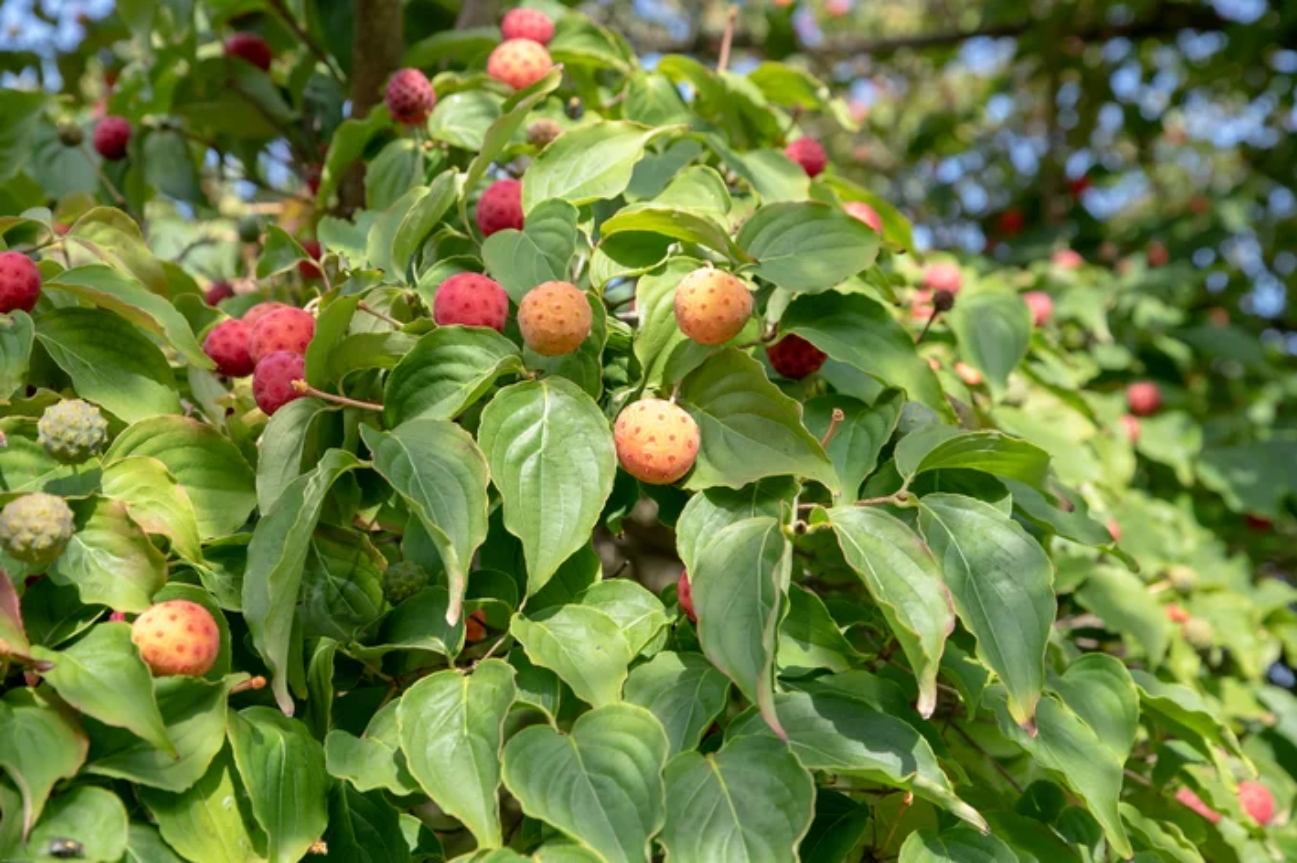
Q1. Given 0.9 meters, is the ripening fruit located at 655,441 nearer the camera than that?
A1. yes

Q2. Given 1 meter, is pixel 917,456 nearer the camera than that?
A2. yes

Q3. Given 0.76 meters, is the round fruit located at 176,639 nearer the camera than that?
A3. yes

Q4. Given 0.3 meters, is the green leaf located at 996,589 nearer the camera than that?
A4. no

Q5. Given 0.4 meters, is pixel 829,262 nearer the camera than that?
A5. no

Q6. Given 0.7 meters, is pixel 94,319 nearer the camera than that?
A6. yes

